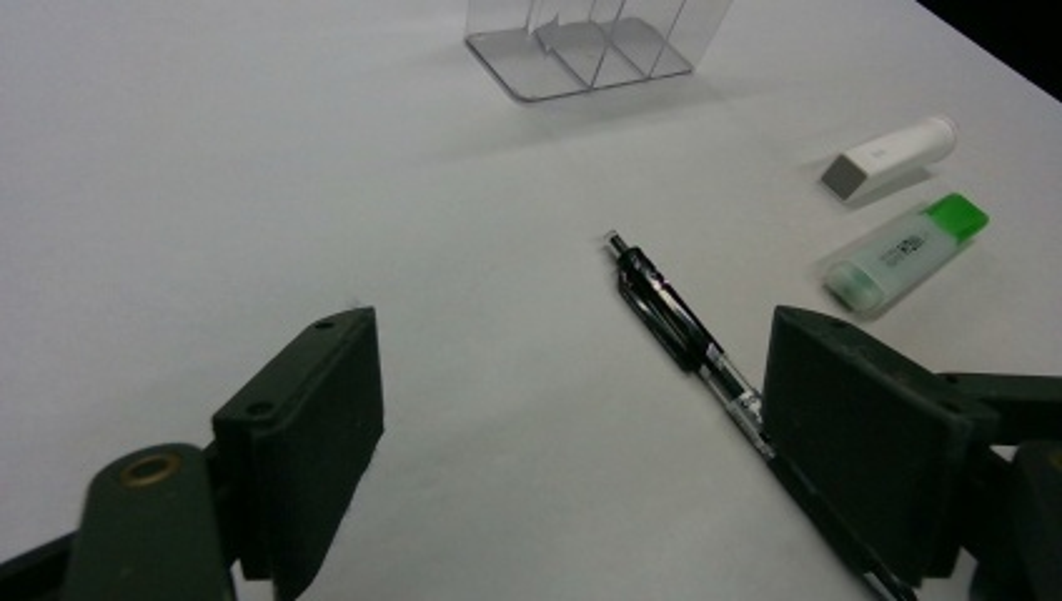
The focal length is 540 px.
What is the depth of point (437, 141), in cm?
22.6
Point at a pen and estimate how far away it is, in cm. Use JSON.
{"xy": [692, 344], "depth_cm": 18.7}
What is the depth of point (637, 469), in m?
0.162
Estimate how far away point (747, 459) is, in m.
0.173
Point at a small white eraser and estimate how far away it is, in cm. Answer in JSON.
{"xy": [900, 151], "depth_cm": 27.4}
